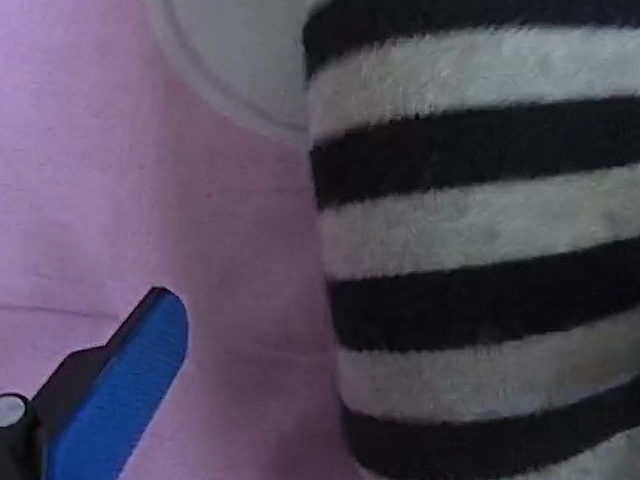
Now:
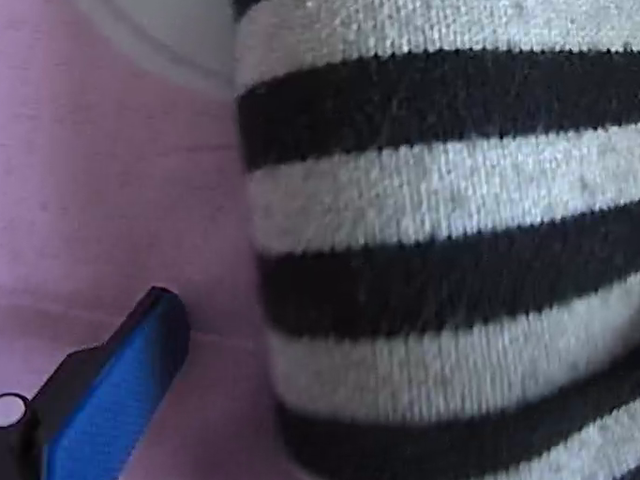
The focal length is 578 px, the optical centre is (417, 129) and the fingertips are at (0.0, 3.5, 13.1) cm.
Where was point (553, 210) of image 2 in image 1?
[581, 240]
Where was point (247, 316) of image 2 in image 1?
[321, 335]
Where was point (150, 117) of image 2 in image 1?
[238, 165]
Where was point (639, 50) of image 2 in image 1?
out of view
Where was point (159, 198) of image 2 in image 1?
[247, 234]
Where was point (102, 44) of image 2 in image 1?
[194, 101]
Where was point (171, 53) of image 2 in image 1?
[255, 109]
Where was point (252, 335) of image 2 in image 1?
[324, 351]
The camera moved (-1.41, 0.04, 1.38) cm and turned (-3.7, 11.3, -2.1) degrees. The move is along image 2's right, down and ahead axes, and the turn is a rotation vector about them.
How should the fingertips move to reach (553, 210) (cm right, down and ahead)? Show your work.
In image 1: (581, 240)
Lens distortion: small
Without the rotation = (581, 240) rotated by (3.7, -11.3, 2.1) degrees = (459, 202)
Disparity in x = 459 − 553 = -94 px
Pixels from centre = 459 − 417 = 42 px
Depth = (focal length × move right − pixels from centre × move ahead) / disparity = (578 × (-1.41) − 42 × 1.38) / (-94) = (-814.98 − 57.96) / (-94) = -872.94 / (-94) = 9.3 cm
Right of the camera = (x − centre x) × depth / focal length = (553 − 417) × 9.3 / 578 = 2.2 cm
Down from the camera = (y − centre y) × depth / focal length = (210 − 129) × 9.3 / 578 = 1.3 cm
Offset = (right, down, depth) − fingertips = (2.2, 1.3, 9.3) − (0.0, 3.5, 13.1) = (2.2, -2.2, -3.8) cm
If I closed now, would that point be between the fingertips? no
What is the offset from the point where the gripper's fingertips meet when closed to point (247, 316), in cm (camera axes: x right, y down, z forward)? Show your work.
In image 1: (321, 335)
Lens distortion: too large to triangulate
Depth by eye ≈ 11.4 cm
Right of the camera ≈ -3.6 cm
Down from the camera ≈ 4.0 cm
Offset = (right, down, depth) − fingertips = (-3.6, 4.0, 11.4) − (0.0, 3.5, 13.1) = (-3.6, 0.5, -1.7) cm
If I closed now, would that point be between the fingertips? maybe
